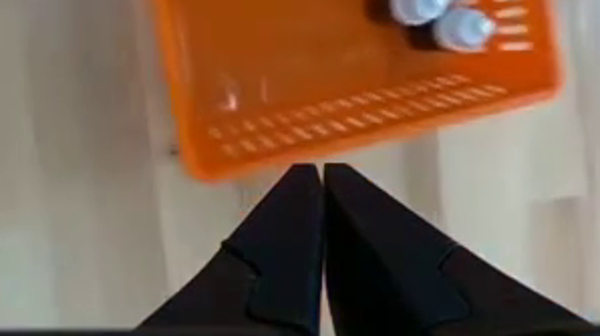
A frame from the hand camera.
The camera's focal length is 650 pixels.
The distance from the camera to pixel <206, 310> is 6cm.
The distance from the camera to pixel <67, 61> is 25cm.
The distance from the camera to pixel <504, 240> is 33cm.
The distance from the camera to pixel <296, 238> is 8cm.
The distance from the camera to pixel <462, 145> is 32cm.
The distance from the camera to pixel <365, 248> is 8cm.
